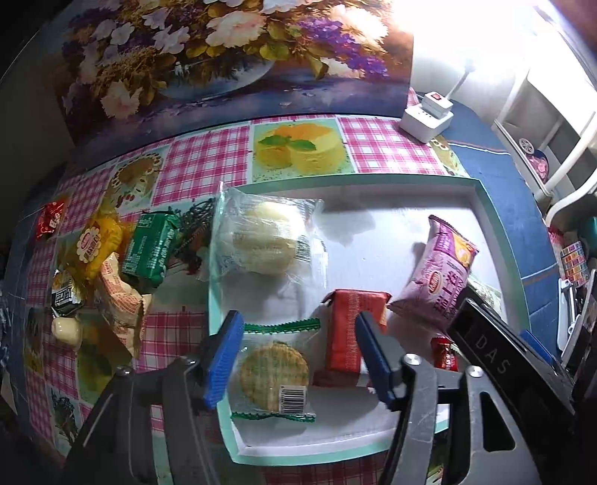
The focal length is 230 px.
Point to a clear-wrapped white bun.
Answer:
(261,239)

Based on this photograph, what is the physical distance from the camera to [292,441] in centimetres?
13.9

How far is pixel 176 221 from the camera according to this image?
0.21 m

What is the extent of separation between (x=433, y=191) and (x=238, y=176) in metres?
0.22

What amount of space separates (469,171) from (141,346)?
0.45 m

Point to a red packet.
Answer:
[351, 328]

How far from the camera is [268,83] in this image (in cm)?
24.2

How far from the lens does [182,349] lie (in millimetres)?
172

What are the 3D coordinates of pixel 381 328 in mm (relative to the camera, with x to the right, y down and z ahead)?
(61, 52, 151)

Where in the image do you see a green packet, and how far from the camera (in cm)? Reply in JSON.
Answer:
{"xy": [149, 246], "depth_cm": 18.6}

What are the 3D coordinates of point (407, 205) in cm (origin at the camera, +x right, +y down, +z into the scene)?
(11.5, -5.3, 21.7)

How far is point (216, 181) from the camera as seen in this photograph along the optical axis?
240 mm

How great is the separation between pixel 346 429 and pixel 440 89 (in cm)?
59.1

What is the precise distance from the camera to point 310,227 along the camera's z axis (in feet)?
0.60

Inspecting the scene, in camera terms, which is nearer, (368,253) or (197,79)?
(368,253)

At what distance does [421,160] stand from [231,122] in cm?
26.9

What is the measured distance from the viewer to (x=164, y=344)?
6.83 inches

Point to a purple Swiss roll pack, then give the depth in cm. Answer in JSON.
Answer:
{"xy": [440, 276], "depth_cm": 14.9}

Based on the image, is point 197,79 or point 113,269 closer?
point 113,269

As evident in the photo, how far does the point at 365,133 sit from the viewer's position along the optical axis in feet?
0.87

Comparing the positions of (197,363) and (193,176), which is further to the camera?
(193,176)
